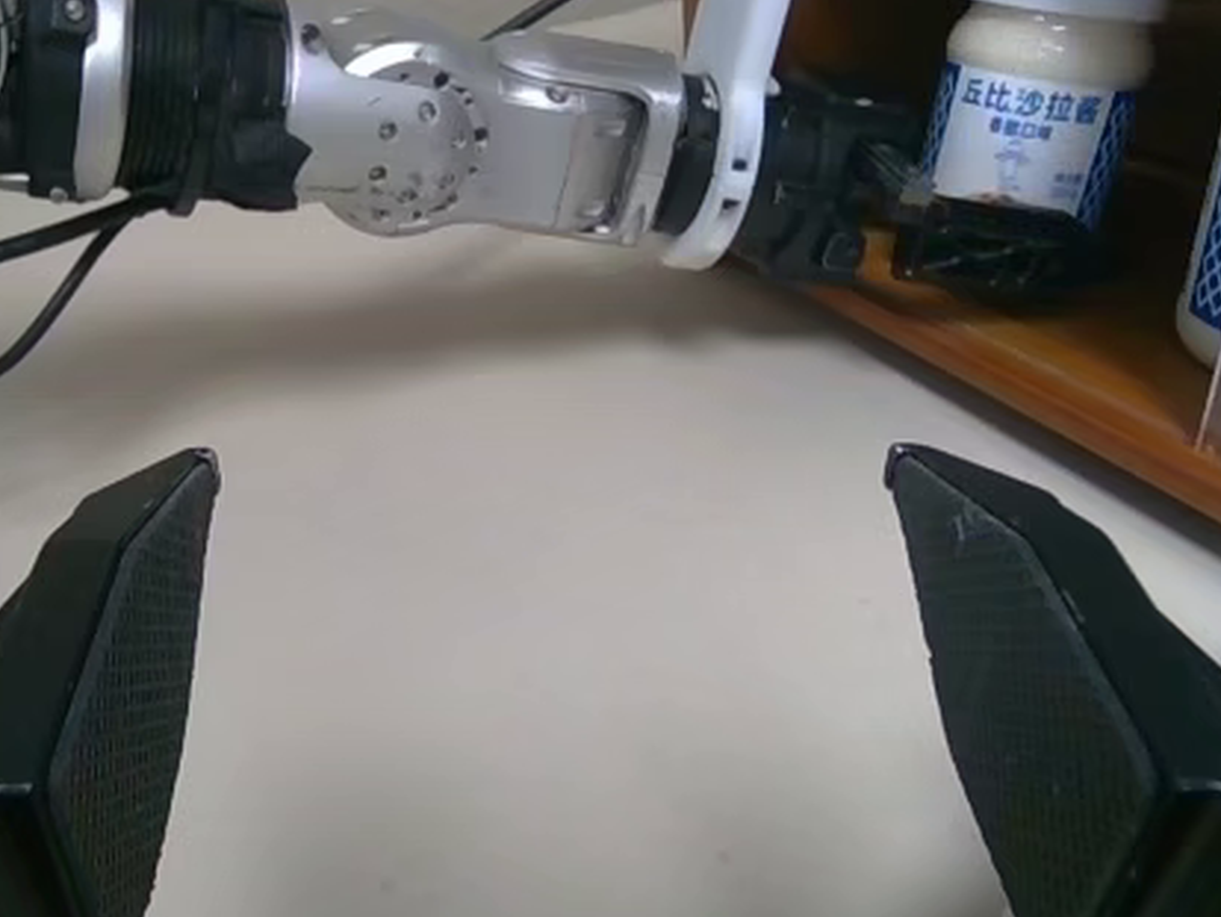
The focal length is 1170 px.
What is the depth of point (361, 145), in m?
0.30
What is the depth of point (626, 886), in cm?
22.2
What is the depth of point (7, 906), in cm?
6.9
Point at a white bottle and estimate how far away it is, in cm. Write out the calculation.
Location: (1048, 54)
Edges: (947, 58), (1134, 100)
Size in pixels = sqrt((1134 - 947)**2 + (100 - 58)**2) = 192 px
True size ~ 4.9 cm
Distance from the camera = focal length * true size / size in pixels = 1170 * 4.9 / 192 = 29.9 cm
